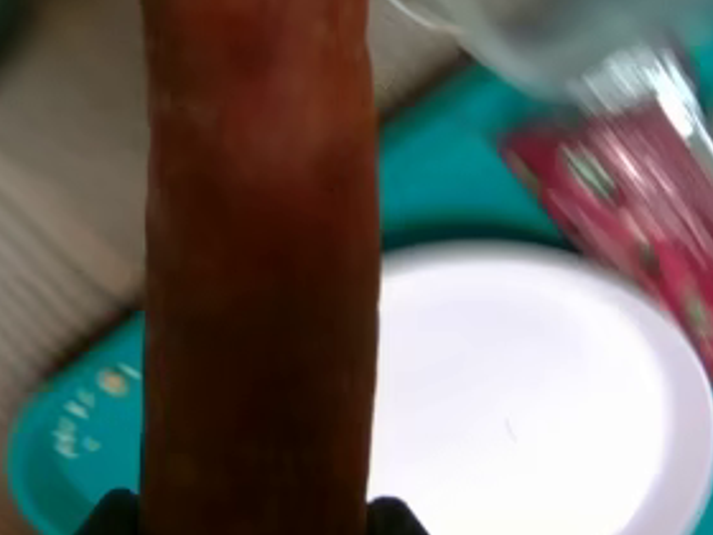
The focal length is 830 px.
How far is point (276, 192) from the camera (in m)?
0.078
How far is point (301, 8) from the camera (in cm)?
7.7
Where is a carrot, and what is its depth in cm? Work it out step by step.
Position in the image: (261, 291)
Edges: (148, 239), (378, 239)
Span in pixels = 378 - 148 = 230 px
True span ≈ 2.3 cm
Distance from the camera = focal length · true span / span in pixels = 830 · 2.3 / 230 = 8.3 cm
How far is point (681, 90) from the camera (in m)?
0.243
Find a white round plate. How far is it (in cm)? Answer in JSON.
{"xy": [543, 444], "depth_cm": 30.8}
